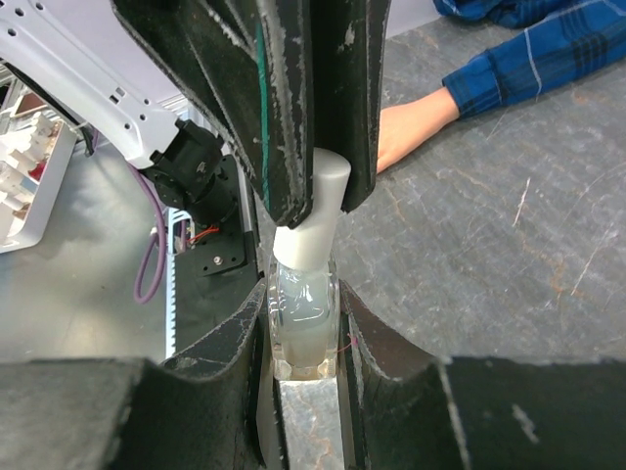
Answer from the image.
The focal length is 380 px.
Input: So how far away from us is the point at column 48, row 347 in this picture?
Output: roughly 51.5 cm
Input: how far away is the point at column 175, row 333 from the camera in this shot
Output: roughly 46.9 cm
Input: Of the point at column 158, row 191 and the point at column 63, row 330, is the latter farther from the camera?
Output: yes
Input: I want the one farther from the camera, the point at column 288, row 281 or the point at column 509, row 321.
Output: the point at column 509, row 321
